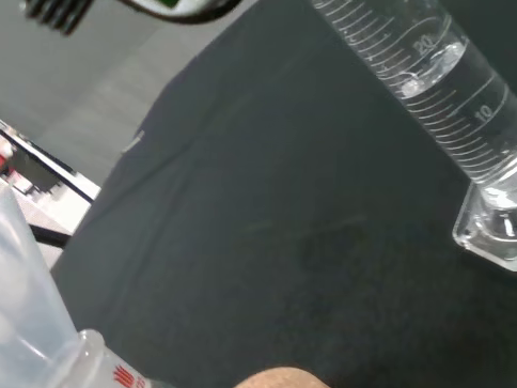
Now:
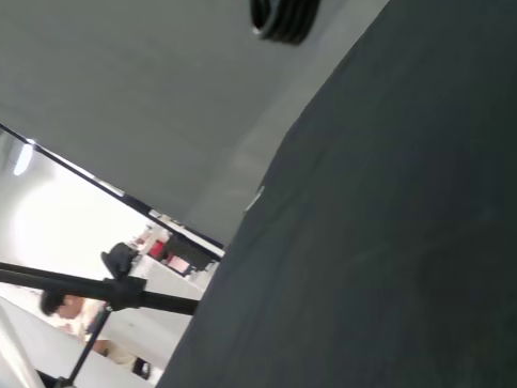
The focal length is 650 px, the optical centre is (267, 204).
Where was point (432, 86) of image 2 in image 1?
[321, 87]
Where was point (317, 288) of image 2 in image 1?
[207, 246]
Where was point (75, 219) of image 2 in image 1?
out of view
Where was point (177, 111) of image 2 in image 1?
[48, 28]
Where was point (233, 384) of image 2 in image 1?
[118, 318]
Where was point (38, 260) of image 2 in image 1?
out of view
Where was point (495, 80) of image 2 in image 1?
[374, 103]
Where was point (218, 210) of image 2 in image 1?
[78, 136]
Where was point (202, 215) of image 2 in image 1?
[60, 138]
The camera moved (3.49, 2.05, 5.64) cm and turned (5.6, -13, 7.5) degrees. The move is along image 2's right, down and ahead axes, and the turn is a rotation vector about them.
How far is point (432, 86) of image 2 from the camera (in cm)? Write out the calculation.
Match in image 1: (321, 87)
Lens distortion: small
With the camera's turn undone = (321, 87) rotated by (-5.6, 13, -7.5) degrees = (461, 132)
Parallax in y = 132 − 86 = 46 px
Pixels from centre = 132 − 204 = -72 px
Depth = (focal length × move down − pixels from centre × move ahead) ÷ parallax = (650 × 2.05 − (-72) × 5.64) ÷ 46 = (1332.5 − (-406.08)) ÷ 46 = 1738.58 ÷ 46 = 37.8 cm
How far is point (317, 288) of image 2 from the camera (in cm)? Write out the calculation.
Match in image 1: (207, 246)
Lens distortion: small
With the camera's turn undone = (207, 246) rotated by (-5.6, 13, -7.5) degrees = (365, 309)
Parallax in x = 365 − 317 = 48 px
Pixels from centre = 365 − 267 = 98 px
Depth = (focal length × move right − pixels from centre × move ahead) ÷ parallax = (650 × 3.49 − 98 × 5.64) ÷ 48 = (2268.5 − 552.72) ÷ 48 = 1715.78 ÷ 48 = 35.7 cm
